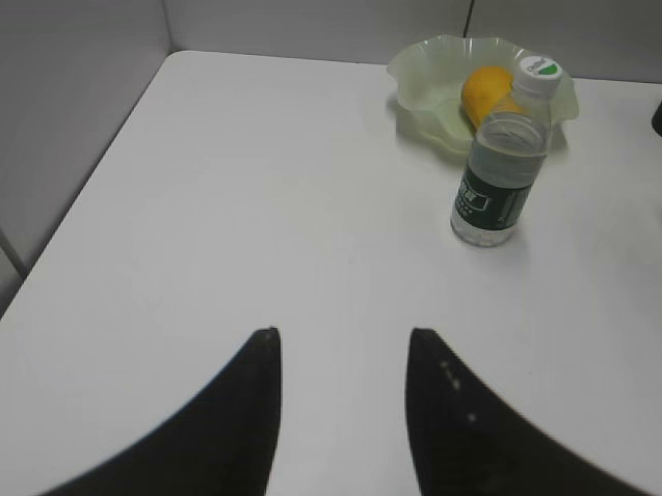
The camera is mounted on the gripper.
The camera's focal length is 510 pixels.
[request] What's the camera depth reading for the spot at (359,247)?
[reply] The estimated depth of the spot at (359,247) from the camera is 18.5 inches.
[request] Check which of the spot at (460,225) and the spot at (136,466) is farther from the camera.
[reply] Comparing the spot at (460,225) with the spot at (136,466), the object at greater depth is the spot at (460,225).
[request] Calculate the distance from the spot at (136,466) to the spot at (352,16).
[reply] The direct distance between the spot at (136,466) and the spot at (352,16) works out to 26.6 inches.
[request] Please tell me whether the spot at (425,327) or the spot at (352,16) is farther from the camera.
[reply] Of the spot at (425,327) and the spot at (352,16), the one farther from the camera is the spot at (352,16).
[request] Less than 40 inches between the lens and the spot at (530,27)?
[reply] yes
[request] Can you tell how far the spot at (604,84) is from the camera?
[reply] From the viewpoint of this photo, the spot at (604,84) is 26.7 inches away.
